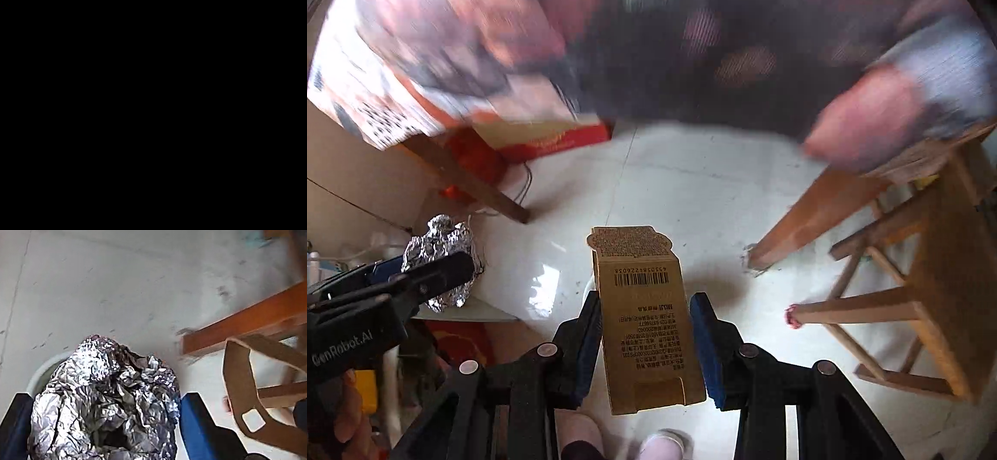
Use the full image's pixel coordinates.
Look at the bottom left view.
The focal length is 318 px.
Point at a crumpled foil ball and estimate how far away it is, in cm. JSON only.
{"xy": [105, 427], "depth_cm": 9.4}
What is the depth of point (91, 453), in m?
0.089
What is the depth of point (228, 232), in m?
0.825
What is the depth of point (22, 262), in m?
0.650
